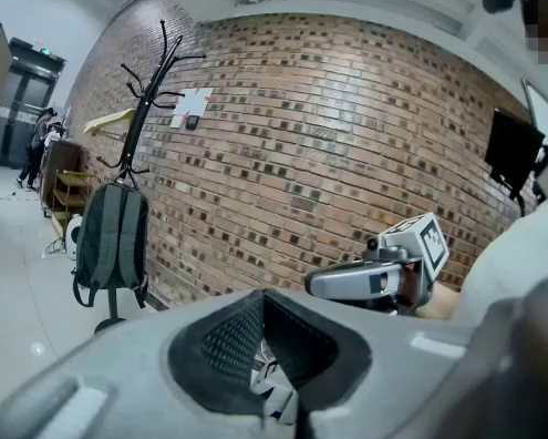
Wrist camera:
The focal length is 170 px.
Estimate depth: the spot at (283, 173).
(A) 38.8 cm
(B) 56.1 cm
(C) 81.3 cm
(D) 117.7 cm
C
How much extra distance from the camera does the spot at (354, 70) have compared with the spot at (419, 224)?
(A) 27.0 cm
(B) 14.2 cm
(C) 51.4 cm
C
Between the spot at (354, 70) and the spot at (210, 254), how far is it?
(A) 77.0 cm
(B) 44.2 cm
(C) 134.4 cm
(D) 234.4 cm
C
